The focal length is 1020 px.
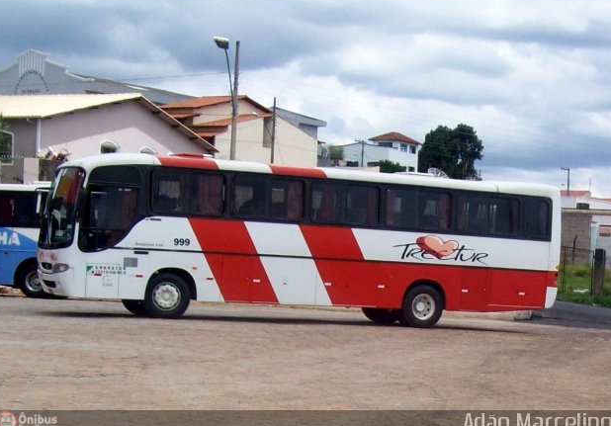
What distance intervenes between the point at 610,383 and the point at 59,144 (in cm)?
3527

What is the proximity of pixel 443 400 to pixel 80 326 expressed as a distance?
8.11 metres

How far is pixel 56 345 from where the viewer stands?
14733mm

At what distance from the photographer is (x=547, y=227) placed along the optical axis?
76.2ft

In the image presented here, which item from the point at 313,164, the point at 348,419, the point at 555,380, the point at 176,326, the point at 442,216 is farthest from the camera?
the point at 313,164

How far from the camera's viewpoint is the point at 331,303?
21.7 m

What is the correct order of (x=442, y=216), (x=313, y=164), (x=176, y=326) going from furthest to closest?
(x=313, y=164)
(x=442, y=216)
(x=176, y=326)

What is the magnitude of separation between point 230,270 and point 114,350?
654 centimetres

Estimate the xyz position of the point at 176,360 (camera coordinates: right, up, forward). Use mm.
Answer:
(-1769, -2019, 13924)

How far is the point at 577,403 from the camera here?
12043 millimetres

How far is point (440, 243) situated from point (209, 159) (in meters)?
5.44

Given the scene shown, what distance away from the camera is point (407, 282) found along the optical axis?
22.3 meters

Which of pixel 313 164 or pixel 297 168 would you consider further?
pixel 313 164

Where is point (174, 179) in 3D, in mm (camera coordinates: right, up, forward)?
(-2663, 683, 20652)

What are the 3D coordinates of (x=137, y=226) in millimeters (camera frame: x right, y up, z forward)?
(-3334, -275, 20212)

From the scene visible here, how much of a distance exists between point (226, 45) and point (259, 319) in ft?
44.6

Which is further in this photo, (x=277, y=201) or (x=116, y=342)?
(x=277, y=201)

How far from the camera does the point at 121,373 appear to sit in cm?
1245

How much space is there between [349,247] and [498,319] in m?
9.60

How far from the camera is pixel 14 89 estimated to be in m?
68.8

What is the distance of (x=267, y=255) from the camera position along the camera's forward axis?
21.2m

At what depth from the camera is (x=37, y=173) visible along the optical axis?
41418mm

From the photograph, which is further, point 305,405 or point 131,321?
point 131,321
